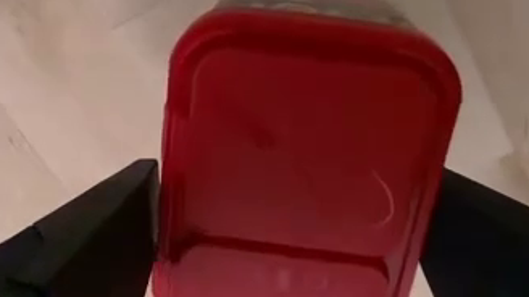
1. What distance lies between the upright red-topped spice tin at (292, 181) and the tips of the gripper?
It's 2.2 cm.
